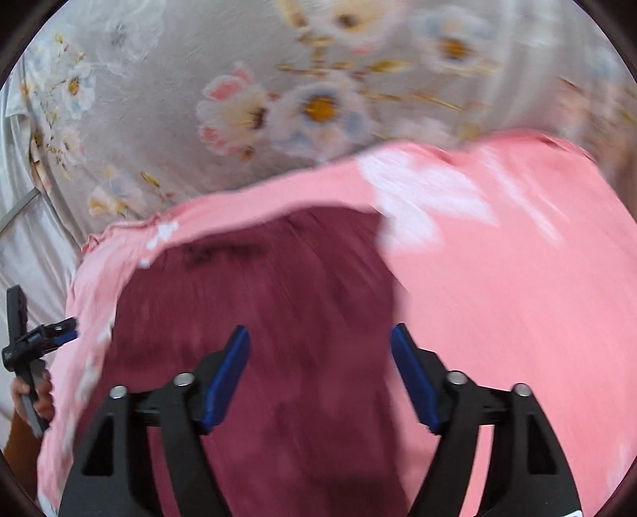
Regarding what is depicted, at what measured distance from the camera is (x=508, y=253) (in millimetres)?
245

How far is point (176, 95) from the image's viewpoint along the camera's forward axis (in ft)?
1.101

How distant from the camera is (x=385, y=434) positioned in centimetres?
16.8

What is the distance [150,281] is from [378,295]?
461 millimetres

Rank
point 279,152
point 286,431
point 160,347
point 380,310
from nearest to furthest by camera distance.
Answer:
point 286,431 < point 380,310 < point 160,347 < point 279,152

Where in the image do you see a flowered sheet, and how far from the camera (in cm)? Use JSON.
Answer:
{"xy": [159, 100], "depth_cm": 33.5}

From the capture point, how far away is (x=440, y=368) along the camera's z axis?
79mm

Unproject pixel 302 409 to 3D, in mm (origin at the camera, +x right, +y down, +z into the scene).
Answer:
(-16, 136, 206)

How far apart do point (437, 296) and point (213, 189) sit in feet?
1.836

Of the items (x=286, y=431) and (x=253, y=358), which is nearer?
(x=286, y=431)

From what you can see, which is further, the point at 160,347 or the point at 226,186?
the point at 226,186

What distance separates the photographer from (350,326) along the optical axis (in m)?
0.255

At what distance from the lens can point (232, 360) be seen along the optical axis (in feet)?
0.293

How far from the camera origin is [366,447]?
6.48 inches

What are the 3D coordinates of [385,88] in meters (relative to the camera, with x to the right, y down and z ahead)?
(0.124, -0.337, 0.364)

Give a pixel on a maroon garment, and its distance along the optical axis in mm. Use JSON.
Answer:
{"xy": [279, 310], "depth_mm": 300}

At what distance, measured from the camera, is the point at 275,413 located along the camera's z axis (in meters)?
0.209

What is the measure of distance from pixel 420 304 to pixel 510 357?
11.5 centimetres

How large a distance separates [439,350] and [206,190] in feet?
1.994
